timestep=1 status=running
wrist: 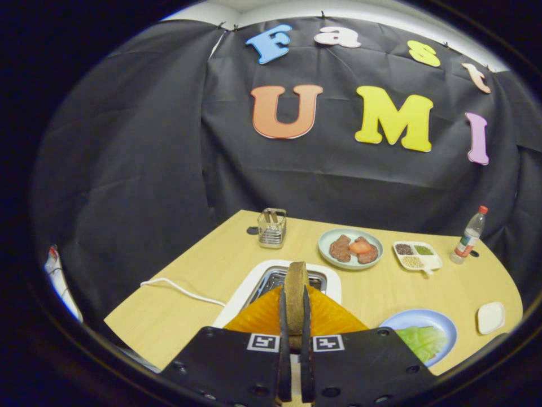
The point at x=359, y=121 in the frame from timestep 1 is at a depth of 605 millimetres.
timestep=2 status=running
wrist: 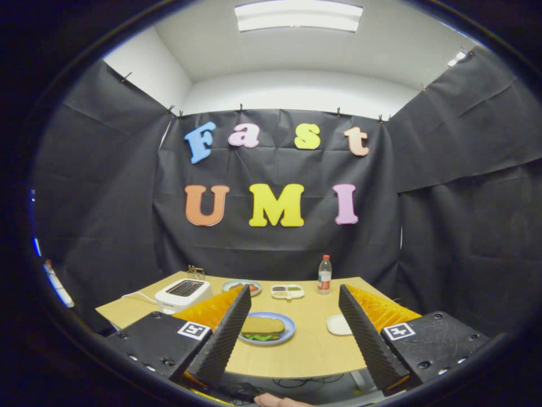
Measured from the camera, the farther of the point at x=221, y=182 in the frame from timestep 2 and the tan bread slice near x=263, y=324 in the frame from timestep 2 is the point at x=221, y=182 in the frame from timestep 2.
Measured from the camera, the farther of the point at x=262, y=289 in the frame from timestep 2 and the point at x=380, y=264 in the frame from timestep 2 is the point at x=380, y=264 in the frame from timestep 2.
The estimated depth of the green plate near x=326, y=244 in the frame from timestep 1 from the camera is 524 millimetres.
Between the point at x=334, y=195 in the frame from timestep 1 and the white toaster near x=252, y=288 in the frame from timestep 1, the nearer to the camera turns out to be the white toaster near x=252, y=288 in the frame from timestep 1.
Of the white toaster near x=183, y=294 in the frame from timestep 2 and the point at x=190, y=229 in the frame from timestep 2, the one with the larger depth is the point at x=190, y=229 in the frame from timestep 2.
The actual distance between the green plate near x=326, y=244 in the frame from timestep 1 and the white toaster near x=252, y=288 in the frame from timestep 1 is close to 387 millimetres.
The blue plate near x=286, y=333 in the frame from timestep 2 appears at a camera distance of 409 millimetres.
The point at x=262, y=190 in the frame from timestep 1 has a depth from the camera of 815 millimetres.
